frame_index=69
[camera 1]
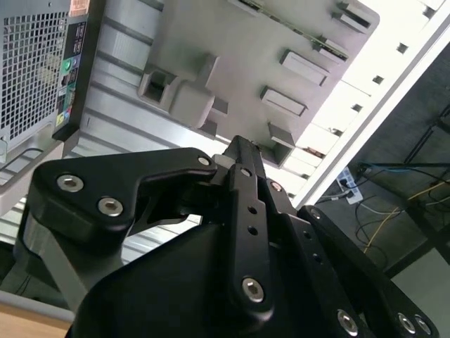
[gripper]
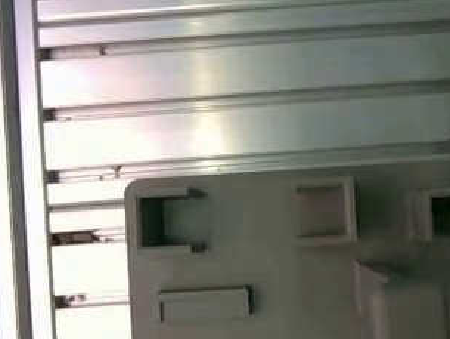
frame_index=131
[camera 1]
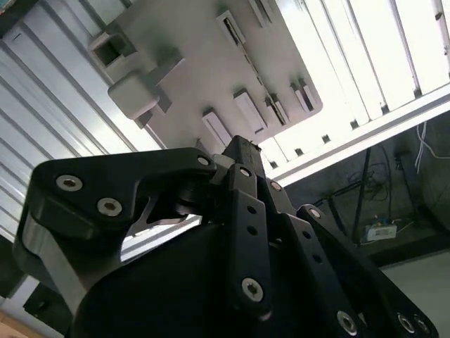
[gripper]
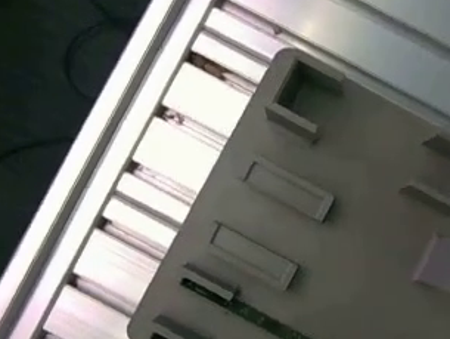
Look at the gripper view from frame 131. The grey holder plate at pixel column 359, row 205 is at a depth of 35.5 cm.
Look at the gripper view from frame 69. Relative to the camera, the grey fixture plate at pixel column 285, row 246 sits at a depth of 36.2 cm.
